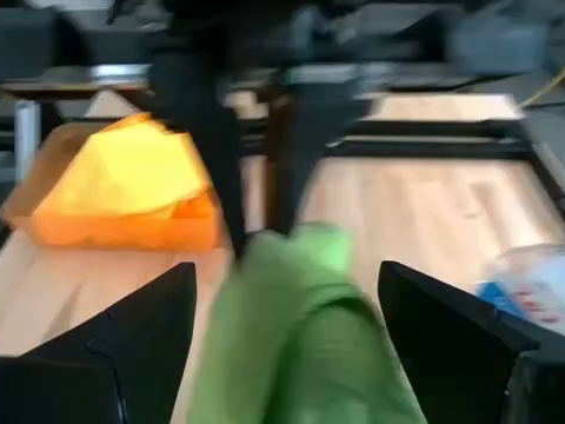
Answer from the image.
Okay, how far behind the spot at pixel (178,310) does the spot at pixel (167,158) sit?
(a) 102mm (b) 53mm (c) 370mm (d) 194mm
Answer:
(c) 370mm
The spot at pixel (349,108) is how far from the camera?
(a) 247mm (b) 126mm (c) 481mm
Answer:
(b) 126mm
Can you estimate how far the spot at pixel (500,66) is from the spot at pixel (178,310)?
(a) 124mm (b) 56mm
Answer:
(a) 124mm
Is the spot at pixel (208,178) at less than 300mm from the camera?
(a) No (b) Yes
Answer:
(b) Yes
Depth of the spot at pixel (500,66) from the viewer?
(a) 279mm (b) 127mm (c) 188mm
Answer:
(b) 127mm
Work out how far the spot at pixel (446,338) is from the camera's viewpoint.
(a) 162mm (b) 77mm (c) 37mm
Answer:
(b) 77mm
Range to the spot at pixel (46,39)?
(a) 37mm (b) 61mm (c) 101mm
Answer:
(c) 101mm
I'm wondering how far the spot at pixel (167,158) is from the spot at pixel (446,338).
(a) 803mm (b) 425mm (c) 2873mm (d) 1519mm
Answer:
(b) 425mm
